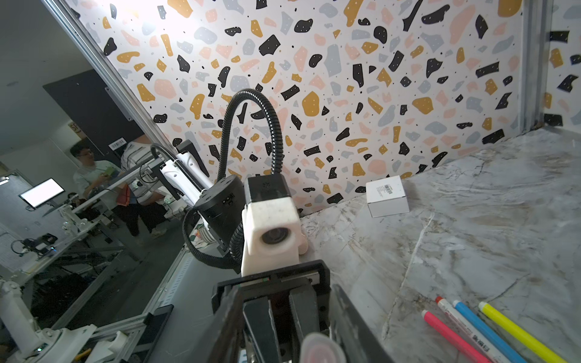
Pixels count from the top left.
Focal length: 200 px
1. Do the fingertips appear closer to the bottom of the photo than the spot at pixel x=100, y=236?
yes
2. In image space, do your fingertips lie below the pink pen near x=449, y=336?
no
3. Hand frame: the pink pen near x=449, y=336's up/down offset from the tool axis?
23.9 cm down
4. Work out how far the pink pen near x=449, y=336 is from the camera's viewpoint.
30.0 cm
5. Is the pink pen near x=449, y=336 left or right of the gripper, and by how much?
24.0 cm to the right
